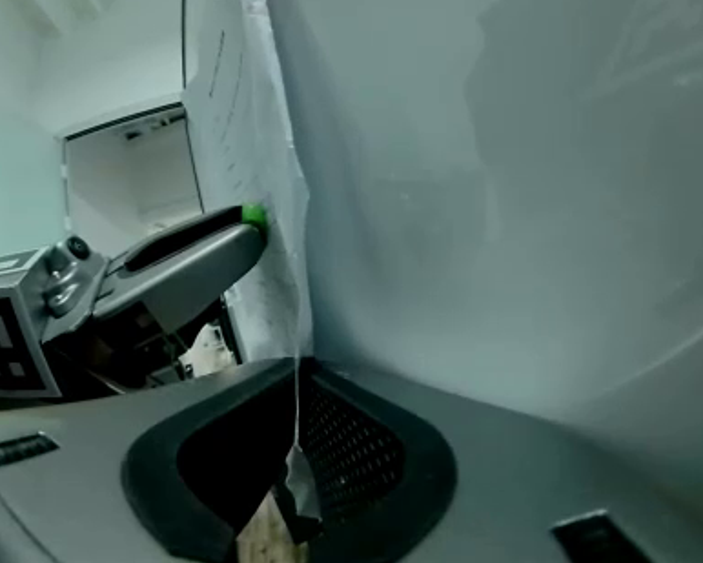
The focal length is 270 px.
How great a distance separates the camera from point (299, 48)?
6.8cm

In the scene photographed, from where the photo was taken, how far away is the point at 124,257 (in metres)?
0.140

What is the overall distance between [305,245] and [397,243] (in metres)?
0.058

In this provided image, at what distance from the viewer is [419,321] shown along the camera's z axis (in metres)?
0.072

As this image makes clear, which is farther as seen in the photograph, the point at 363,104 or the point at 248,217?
the point at 248,217

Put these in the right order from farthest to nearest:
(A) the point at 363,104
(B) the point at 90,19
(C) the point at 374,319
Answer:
1. (B) the point at 90,19
2. (C) the point at 374,319
3. (A) the point at 363,104

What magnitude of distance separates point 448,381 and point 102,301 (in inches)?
6.03

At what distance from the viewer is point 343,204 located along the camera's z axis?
8.1 centimetres

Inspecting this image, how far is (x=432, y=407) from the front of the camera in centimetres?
8.2

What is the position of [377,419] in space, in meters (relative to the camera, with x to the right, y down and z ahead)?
(0.008, 0.039, 0.077)

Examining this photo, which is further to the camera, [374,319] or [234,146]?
[234,146]

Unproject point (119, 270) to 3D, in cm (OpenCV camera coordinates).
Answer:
(-13.7, 0.0, 13.0)

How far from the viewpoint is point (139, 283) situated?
4.41 inches

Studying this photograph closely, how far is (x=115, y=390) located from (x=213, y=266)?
0.287ft

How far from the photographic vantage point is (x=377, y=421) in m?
0.076

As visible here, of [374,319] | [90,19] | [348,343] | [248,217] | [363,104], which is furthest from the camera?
[90,19]

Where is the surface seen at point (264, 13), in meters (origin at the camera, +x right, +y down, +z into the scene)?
(-0.034, -0.117, 0.081)

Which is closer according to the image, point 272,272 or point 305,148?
point 305,148

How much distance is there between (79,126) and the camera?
0.967 m

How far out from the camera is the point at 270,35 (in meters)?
0.085

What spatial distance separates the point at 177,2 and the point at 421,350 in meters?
2.524

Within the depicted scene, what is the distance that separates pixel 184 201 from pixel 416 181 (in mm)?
3250

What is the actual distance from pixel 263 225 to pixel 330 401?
10.0cm
